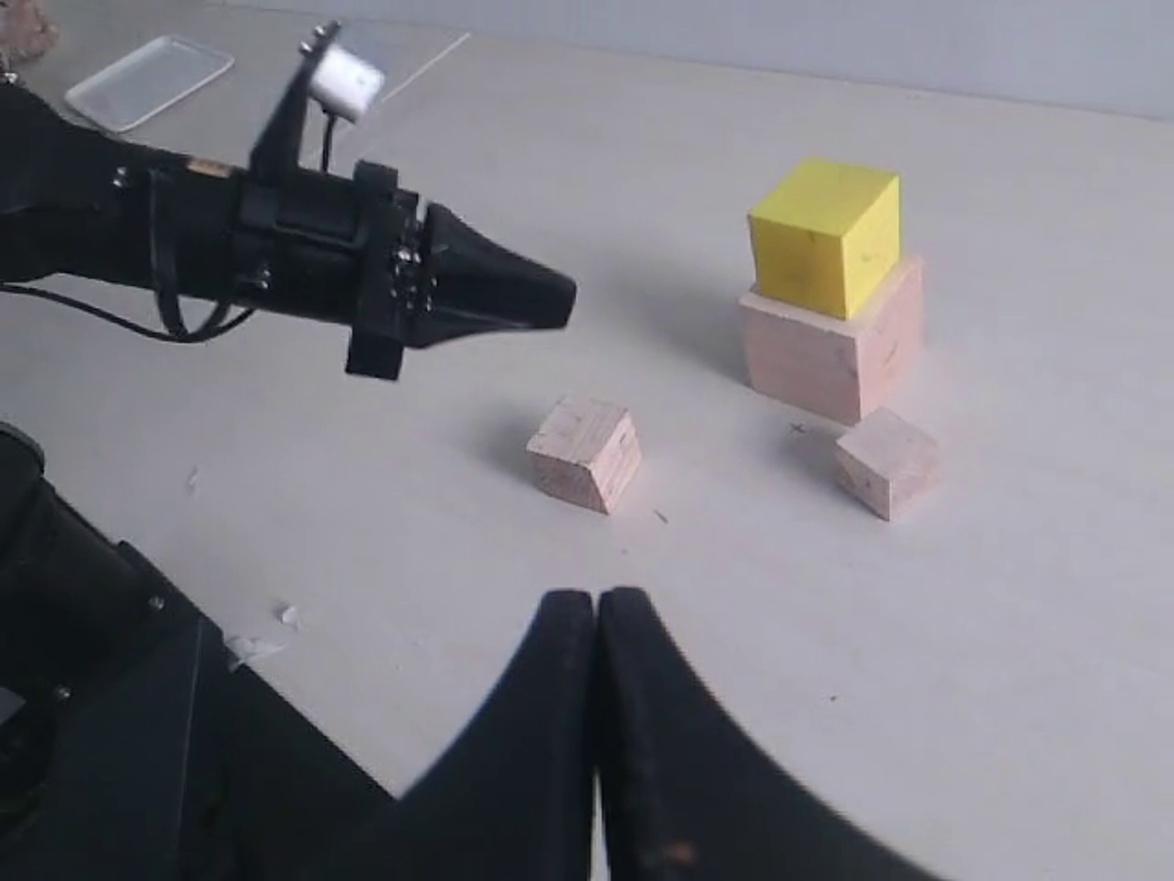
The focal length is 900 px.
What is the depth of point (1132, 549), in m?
0.469
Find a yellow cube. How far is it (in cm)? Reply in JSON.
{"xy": [826, 234], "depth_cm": 48.6}
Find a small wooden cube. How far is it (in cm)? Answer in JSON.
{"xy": [584, 450], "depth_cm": 54.9}
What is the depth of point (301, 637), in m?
0.573
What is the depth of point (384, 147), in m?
0.995
